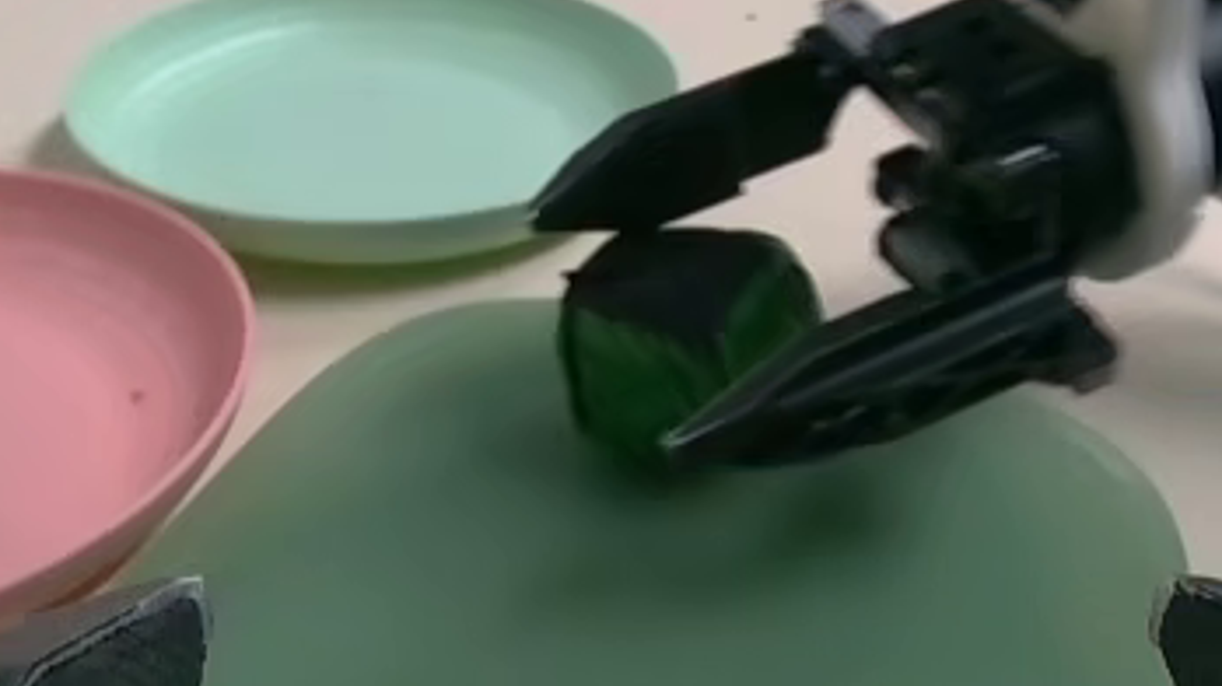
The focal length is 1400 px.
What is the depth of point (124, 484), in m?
0.30
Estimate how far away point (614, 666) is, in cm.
26.4
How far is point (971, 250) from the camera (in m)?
0.29
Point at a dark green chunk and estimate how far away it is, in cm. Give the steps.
Pixel: (670, 344)
Opposite edges: (573, 406), (764, 236)
Size in the image = √((764 - 573)² + (406 - 236)²) = 256 px
Real size ≈ 5.4 cm
Depth = focal length · real size / size in the image = 1400 · 5.4 / 256 = 29.5 cm
